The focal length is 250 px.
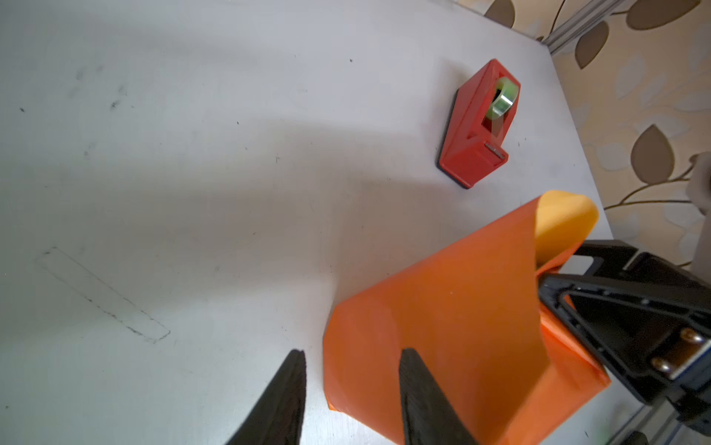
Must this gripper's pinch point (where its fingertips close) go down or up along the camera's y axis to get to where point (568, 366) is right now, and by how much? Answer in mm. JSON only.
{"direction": "down", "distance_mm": 29}

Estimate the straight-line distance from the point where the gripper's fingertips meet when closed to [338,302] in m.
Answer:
0.144

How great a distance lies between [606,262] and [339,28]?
0.364 m

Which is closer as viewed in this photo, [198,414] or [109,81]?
[198,414]

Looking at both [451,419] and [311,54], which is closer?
[451,419]

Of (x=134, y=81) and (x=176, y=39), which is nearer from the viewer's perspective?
(x=134, y=81)

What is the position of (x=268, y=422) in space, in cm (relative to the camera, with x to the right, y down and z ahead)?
(-2.1, 4.6, 6.0)

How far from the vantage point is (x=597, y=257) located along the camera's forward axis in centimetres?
19.5

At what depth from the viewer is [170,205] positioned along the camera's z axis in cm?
19.8

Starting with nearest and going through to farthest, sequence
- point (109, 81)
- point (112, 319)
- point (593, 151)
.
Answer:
point (112, 319)
point (109, 81)
point (593, 151)

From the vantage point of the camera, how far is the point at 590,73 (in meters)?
0.585

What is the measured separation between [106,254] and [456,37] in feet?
1.796

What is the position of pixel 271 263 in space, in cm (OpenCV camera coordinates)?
(-7.4, 3.4, 22.0)

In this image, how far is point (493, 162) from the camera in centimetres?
29.9

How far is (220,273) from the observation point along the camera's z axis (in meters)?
0.202

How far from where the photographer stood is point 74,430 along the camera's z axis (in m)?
0.150

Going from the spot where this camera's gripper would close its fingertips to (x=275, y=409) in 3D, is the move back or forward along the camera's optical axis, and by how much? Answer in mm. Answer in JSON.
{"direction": "back", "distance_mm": 30}

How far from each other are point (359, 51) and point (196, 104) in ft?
0.695

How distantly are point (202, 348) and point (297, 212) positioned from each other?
12.7cm

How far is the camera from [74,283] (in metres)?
0.165

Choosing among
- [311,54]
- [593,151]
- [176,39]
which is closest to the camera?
[176,39]

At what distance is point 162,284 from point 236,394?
0.314 ft

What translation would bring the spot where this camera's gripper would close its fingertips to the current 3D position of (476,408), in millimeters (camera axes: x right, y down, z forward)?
(46, 13, -3)

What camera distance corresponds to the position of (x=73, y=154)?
0.590 feet

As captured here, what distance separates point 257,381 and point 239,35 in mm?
309

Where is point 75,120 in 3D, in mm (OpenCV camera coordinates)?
(-209, -72, 185)

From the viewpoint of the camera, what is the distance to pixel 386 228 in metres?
0.279
